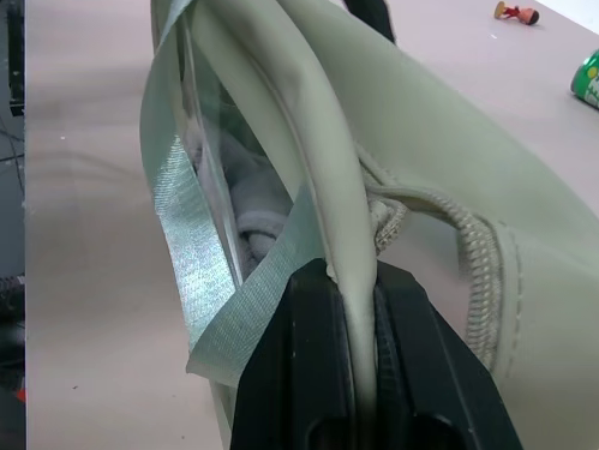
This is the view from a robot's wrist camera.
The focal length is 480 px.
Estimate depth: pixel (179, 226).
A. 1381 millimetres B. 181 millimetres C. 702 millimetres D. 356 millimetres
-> B. 181 millimetres
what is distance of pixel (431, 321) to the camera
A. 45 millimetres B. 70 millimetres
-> B. 70 millimetres
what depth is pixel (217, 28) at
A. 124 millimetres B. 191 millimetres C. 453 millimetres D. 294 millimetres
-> A. 124 millimetres
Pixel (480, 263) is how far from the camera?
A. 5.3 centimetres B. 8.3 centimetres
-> B. 8.3 centimetres
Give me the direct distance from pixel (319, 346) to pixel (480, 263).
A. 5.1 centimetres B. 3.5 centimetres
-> B. 3.5 centimetres
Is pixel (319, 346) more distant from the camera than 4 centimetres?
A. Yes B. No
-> A. Yes
